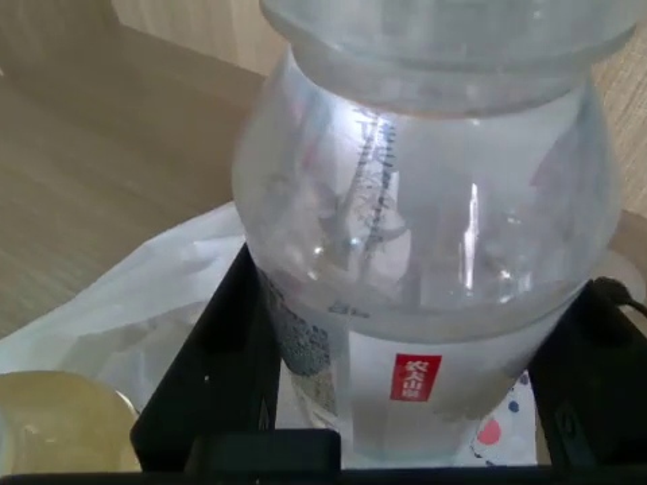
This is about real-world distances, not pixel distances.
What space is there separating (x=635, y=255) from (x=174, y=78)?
0.433 meters

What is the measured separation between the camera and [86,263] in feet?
1.002

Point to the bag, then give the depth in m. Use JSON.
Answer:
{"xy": [113, 317], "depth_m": 0.230}

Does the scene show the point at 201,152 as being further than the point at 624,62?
Yes

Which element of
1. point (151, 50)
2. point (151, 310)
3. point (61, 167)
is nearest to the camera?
point (151, 310)

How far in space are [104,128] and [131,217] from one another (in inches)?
4.74

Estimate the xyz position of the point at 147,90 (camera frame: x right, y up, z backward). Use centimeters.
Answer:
(-16.8, 14.6, -43.6)

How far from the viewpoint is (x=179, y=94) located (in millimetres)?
429

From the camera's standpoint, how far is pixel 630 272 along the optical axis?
284 mm

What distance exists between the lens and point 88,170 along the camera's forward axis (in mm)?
367

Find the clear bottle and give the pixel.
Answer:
[430, 243]

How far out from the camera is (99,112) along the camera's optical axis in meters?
0.416

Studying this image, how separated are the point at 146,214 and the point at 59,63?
0.261m

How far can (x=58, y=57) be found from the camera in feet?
1.582

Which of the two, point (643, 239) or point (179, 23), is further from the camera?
point (179, 23)

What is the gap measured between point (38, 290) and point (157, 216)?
3.42 inches

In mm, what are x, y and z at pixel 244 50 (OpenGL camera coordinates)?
(-74, 183, -425)

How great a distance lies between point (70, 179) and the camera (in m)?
0.359

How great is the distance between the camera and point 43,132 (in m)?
0.400
